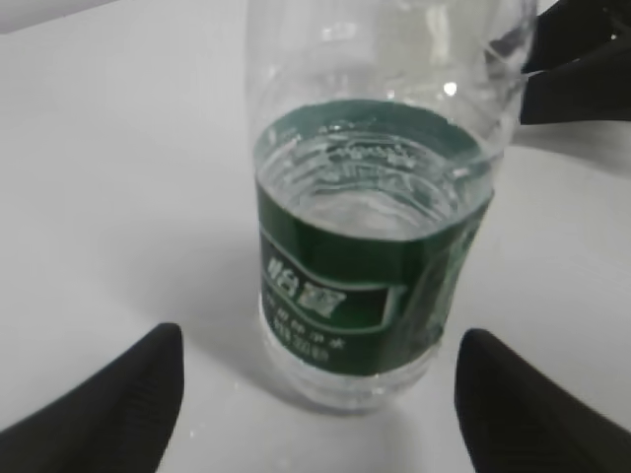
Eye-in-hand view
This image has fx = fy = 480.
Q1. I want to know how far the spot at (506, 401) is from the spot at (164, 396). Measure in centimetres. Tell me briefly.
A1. The distance is about 7.0 cm.

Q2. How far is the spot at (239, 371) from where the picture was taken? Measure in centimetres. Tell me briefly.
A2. That's 14.7 cm.

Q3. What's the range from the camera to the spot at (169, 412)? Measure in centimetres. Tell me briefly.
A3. Roughly 10.9 cm from the viewpoint.

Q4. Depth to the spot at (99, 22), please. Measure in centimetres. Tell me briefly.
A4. Looks like 32.3 cm.

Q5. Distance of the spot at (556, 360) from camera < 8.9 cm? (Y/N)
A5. N.

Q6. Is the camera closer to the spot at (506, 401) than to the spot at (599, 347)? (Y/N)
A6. Y.

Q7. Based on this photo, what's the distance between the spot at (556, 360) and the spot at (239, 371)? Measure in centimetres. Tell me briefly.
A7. I'd say 10.7 cm.

